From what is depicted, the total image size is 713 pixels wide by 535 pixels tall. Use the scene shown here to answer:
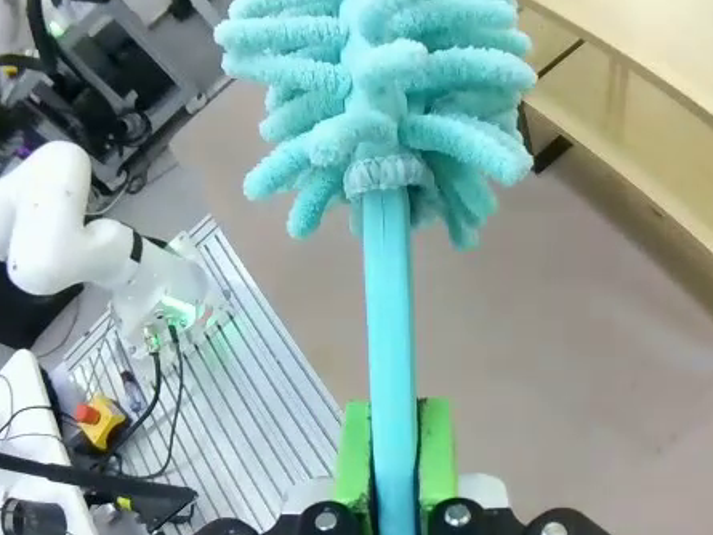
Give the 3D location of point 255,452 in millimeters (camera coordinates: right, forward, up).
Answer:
(-168, 913, -302)

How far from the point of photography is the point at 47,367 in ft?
7.432

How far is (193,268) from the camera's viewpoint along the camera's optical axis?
1.093 meters

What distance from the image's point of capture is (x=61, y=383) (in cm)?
117.0

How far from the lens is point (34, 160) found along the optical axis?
835 millimetres

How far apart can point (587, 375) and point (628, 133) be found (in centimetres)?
28.2

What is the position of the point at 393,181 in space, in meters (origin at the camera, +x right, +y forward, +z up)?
(0.007, 0.118, 0.018)

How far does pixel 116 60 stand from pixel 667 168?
274.9 cm

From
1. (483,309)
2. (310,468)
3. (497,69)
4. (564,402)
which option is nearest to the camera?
(497,69)

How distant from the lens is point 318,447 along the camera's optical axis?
87.3 centimetres

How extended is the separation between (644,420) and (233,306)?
0.728m

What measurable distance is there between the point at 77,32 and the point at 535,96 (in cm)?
199.9

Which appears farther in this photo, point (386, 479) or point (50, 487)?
point (50, 487)

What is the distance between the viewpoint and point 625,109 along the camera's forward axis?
57.5 cm

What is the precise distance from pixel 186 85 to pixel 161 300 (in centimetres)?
169.5

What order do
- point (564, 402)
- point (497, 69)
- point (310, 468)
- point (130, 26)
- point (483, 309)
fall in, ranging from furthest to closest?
point (130, 26) > point (310, 468) > point (483, 309) > point (564, 402) > point (497, 69)

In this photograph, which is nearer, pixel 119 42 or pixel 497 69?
pixel 497 69

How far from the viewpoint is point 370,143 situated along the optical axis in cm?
11.6

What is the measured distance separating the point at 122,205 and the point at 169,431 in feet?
5.766

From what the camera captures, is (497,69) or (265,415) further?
(265,415)

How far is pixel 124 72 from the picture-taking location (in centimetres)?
252.6

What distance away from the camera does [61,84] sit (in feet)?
8.238

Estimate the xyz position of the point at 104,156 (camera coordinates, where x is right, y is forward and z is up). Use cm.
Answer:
(-111.7, 238.9, 49.2)
